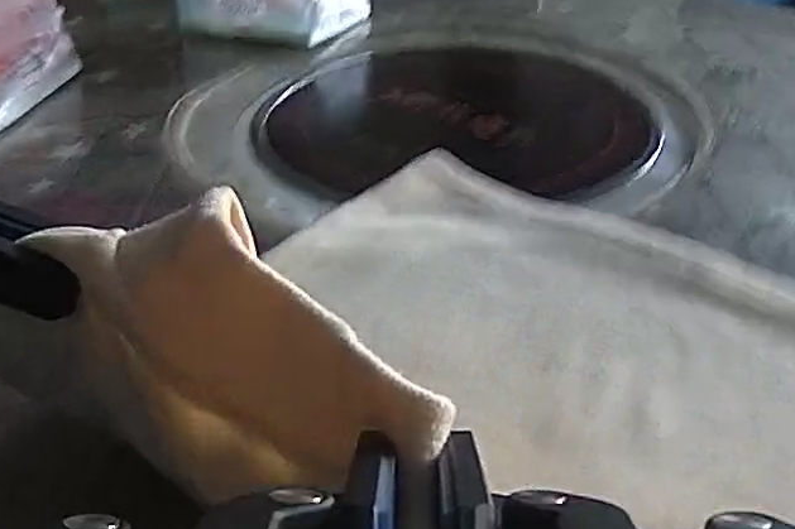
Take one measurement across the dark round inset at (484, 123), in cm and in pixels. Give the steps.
Actual span ≈ 23.9 cm
Endpoints: (257, 125), (657, 122)
Span in pixels = sqrt((657 - 257)^2 + (125 - 122)^2) = 400 px
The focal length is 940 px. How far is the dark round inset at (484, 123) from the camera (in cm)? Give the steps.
Depth = focal length * actual span / span in pixels = 940 * 23.9 / 400 = 56.2 cm
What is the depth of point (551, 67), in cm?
62.6
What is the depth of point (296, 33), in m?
0.652
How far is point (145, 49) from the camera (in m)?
0.679
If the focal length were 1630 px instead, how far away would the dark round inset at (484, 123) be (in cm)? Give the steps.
Depth = focal length * actual span / span in pixels = 1630 * 23.9 / 400 = 97.4 cm
